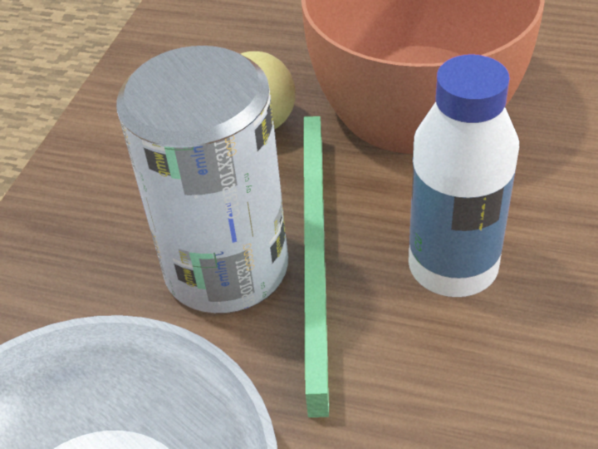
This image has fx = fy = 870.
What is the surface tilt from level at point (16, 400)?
40 degrees.
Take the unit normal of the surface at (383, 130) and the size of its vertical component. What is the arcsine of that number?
18 degrees.
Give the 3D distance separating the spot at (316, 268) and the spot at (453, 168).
0.09 m.
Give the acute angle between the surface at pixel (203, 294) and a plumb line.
0 degrees.
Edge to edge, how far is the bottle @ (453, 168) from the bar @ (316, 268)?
0.04 m.
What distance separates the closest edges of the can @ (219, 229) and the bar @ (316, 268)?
0.01 m.
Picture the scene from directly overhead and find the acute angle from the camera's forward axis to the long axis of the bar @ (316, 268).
4 degrees.
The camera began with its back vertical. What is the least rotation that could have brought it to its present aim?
47 degrees.
